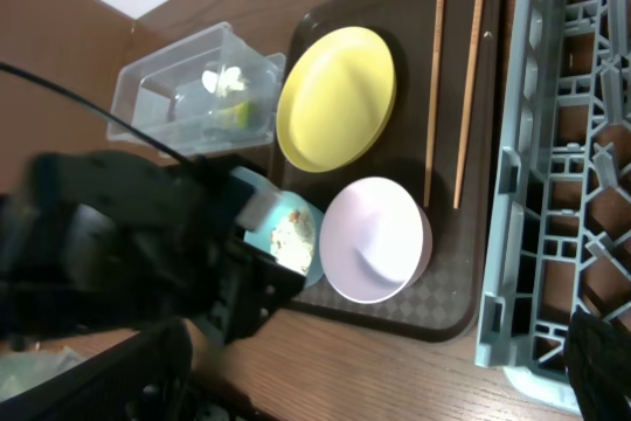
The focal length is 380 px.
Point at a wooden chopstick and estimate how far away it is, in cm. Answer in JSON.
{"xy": [463, 138], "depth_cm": 36.5}
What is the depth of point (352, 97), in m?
0.46
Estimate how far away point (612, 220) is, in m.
0.28
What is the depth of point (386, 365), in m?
0.38
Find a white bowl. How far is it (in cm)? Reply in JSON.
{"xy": [375, 235], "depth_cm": 39.7}
